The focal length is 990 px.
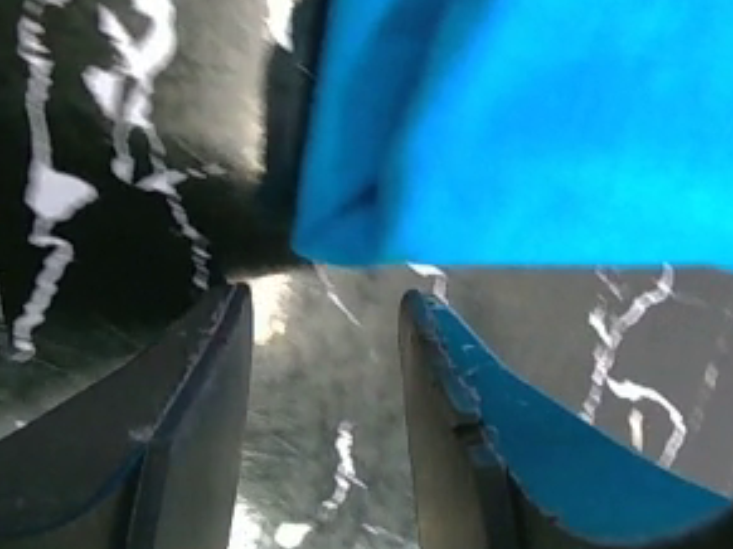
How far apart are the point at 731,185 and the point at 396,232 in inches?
2.70

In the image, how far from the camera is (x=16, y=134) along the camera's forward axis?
0.402 feet

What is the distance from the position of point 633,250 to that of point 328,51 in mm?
67

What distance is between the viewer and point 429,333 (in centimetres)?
12.6

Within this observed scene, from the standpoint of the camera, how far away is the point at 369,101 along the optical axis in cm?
14.1

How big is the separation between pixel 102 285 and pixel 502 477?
0.076m

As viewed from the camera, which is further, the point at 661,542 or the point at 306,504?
the point at 306,504

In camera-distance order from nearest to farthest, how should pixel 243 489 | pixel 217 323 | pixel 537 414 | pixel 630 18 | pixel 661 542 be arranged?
1. pixel 661 542
2. pixel 537 414
3. pixel 217 323
4. pixel 630 18
5. pixel 243 489

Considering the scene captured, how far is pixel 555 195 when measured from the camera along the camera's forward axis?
0.504 ft

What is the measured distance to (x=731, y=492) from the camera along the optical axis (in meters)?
0.268

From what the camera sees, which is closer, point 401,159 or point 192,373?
point 192,373

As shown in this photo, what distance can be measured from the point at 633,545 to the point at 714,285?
0.632 feet

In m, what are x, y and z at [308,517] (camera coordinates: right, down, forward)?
(-0.011, 0.044, 0.182)

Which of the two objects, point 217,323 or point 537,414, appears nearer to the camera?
point 537,414

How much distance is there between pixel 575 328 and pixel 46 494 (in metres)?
0.144

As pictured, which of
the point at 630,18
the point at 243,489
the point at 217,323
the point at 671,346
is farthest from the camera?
the point at 671,346

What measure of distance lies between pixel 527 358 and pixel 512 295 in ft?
0.056

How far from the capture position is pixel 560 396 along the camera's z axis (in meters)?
0.209

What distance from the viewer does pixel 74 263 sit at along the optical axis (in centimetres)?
13.5

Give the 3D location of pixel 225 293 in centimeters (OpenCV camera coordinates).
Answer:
(-2.0, 0.3, 14.2)

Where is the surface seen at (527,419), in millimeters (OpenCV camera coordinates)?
(16, 14, 98)

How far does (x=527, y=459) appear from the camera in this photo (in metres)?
0.087

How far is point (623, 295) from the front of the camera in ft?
0.680
